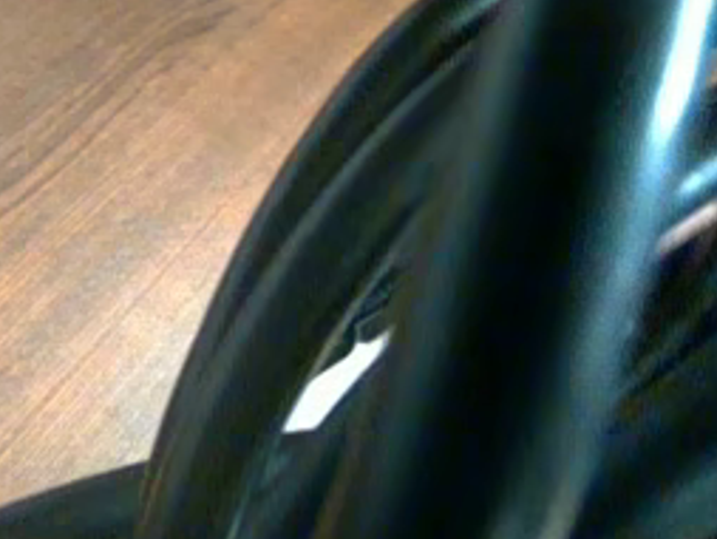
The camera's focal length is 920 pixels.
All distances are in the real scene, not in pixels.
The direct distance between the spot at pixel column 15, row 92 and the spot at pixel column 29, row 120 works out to 1.7 cm.
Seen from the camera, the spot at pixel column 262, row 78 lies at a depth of 52.4 cm.
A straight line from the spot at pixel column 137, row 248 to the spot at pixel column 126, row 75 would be 9.9 cm long.
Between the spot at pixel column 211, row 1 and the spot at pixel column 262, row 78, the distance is 5.5 cm.
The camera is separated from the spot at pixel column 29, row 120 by 43.5 cm.
